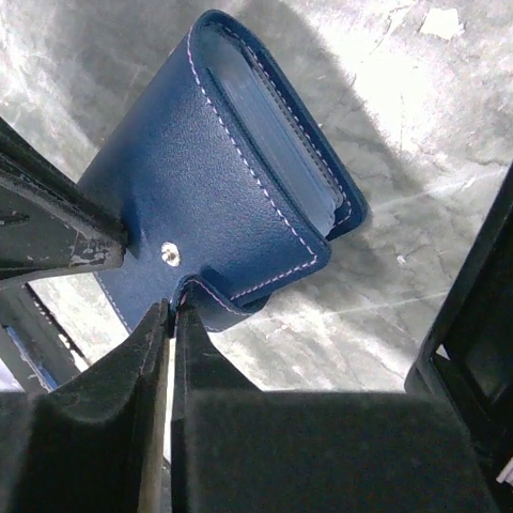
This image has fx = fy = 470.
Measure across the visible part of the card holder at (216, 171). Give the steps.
Real span ≈ 7.1 cm
Edges: (138, 100), (269, 297)
Span in pixels = √((269 − 138)² + (297 − 100)²) = 237 px
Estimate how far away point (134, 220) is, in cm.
16.0
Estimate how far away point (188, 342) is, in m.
0.106
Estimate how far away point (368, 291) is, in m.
0.142
